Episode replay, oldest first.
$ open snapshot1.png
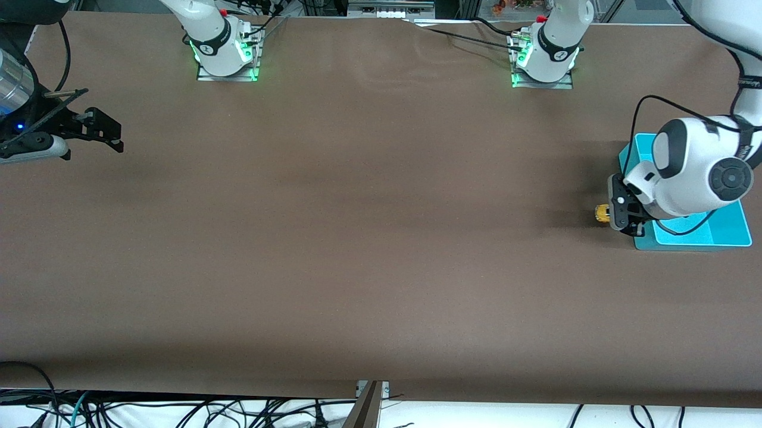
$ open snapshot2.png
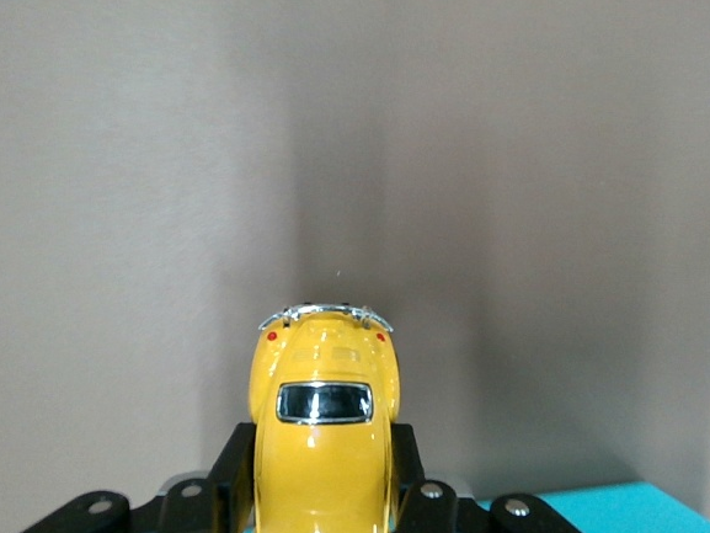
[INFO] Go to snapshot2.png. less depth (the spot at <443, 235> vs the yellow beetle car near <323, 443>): the yellow beetle car near <323, 443>
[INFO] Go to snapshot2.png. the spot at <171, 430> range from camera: 26 cm
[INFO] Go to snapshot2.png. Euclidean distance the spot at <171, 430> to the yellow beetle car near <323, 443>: 17 cm
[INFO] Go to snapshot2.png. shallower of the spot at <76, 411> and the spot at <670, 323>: the spot at <76, 411>
